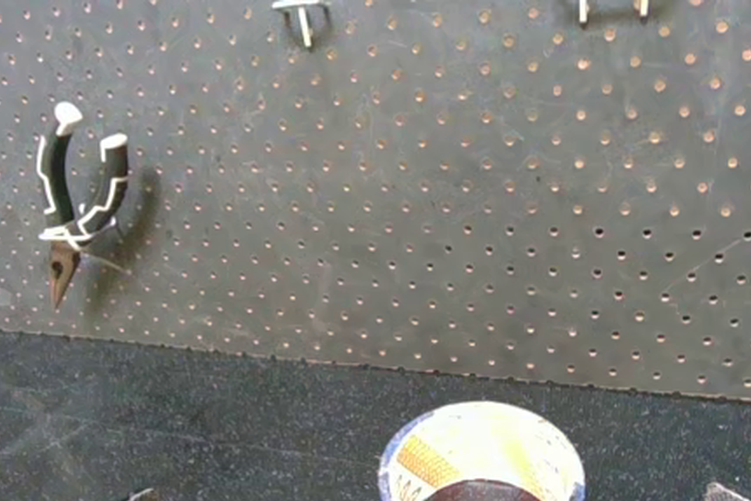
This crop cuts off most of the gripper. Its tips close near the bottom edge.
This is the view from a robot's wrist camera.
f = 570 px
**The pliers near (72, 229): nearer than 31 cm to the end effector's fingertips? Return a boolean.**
False

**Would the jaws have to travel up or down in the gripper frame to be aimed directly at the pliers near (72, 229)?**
Down

